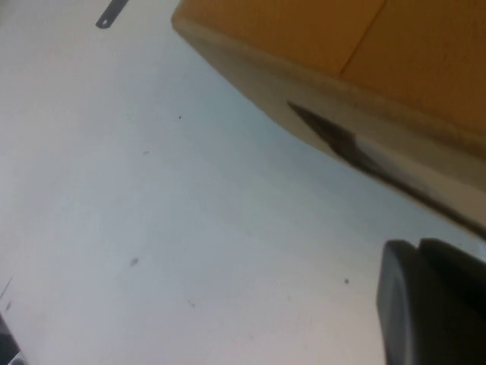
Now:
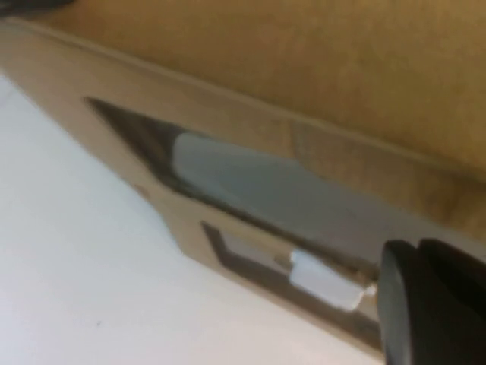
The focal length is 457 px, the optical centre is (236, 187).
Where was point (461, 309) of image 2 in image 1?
on the gripper
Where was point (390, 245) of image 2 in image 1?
on the gripper
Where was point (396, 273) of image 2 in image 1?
on the gripper
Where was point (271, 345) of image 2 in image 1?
out of view
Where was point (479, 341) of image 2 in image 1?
on the gripper
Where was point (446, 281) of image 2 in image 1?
on the gripper
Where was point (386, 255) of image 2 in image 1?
on the gripper
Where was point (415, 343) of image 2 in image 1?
on the gripper
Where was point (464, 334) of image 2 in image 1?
on the gripper
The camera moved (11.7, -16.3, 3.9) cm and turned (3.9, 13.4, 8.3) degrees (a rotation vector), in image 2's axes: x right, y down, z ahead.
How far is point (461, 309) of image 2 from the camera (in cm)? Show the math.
Match in image 1: it moves with the camera, so can't triangulate
Estimated depth ≈ 8.0 cm
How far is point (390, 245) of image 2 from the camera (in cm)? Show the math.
Match in image 1: it moves with the camera, so can't triangulate
Estimated depth ≈ 11.3 cm
